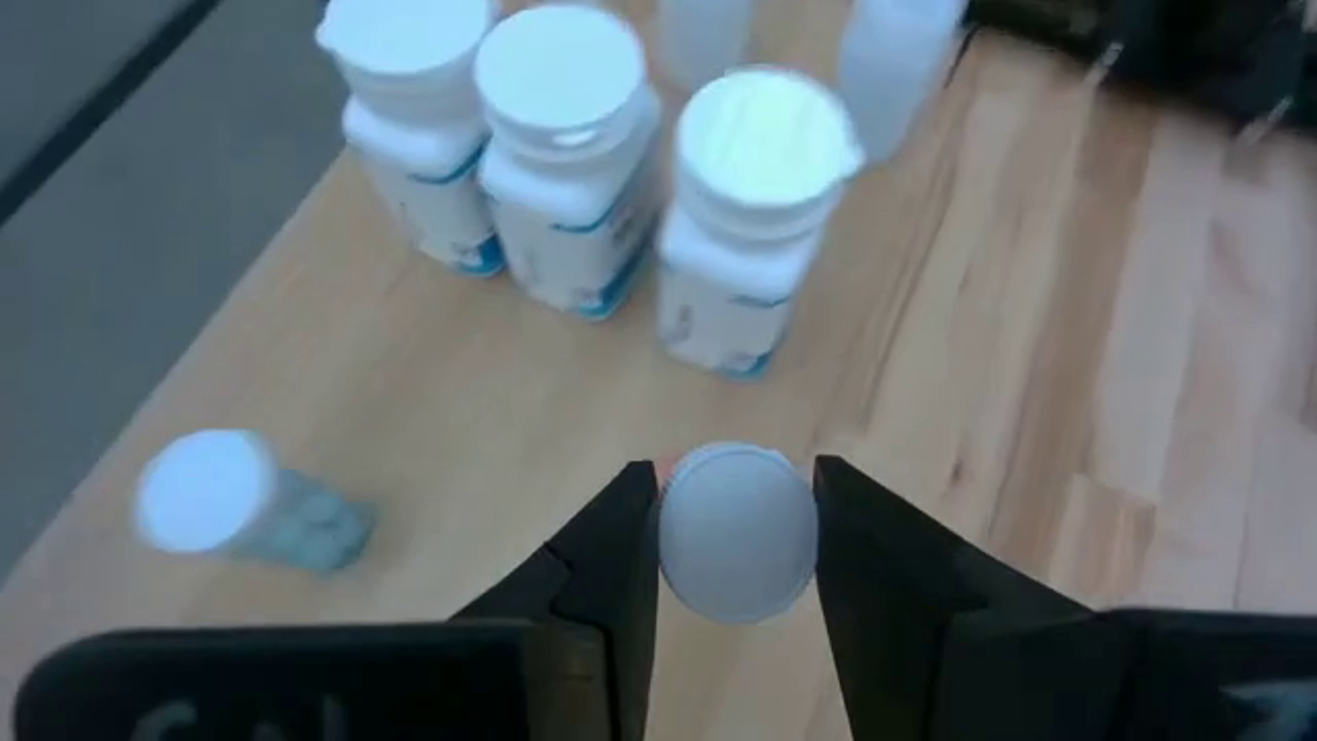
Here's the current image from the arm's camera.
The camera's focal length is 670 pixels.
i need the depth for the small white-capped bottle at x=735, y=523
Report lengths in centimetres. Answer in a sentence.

The small white-capped bottle at x=735, y=523 is at a depth of 9.5 cm.

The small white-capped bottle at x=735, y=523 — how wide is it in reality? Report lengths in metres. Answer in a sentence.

For the small white-capped bottle at x=735, y=523, the width is 0.023 m.

